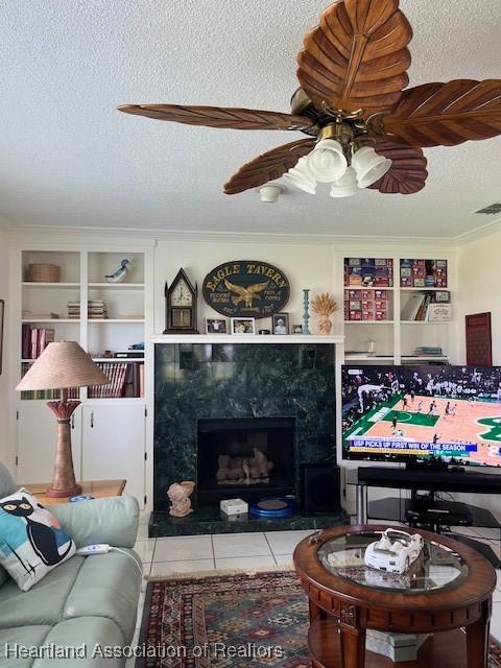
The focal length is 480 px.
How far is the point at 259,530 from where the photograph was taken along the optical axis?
12.7 ft

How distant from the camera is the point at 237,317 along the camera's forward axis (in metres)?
4.29

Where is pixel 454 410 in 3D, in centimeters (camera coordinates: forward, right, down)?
(362, 155, 58)

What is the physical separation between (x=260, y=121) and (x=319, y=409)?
10.7 feet

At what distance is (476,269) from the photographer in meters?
4.25

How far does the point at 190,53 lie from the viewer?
1.66 m

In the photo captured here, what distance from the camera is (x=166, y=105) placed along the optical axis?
4.13 ft

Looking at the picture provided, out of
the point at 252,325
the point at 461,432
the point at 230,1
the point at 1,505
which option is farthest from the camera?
the point at 252,325

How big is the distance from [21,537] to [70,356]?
1.01 metres

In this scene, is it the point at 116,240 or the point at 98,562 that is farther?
the point at 116,240

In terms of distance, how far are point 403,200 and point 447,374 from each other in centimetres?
137

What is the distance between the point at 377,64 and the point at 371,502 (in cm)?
349

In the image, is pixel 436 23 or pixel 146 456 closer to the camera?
pixel 436 23

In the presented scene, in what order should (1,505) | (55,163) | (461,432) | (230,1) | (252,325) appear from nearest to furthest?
(230,1), (1,505), (55,163), (461,432), (252,325)

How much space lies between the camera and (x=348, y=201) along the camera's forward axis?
10.8 feet

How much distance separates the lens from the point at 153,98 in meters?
1.96

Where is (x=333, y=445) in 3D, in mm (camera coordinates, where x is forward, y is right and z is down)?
(4309, 751, 1006)

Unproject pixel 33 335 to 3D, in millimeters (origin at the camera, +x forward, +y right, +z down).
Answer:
(4047, -1842, 13)

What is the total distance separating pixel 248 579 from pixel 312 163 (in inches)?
102

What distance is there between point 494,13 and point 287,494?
380 cm

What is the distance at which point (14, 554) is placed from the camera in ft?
6.53

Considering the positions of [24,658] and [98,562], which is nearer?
[24,658]

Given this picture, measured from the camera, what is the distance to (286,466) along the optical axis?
4418 mm
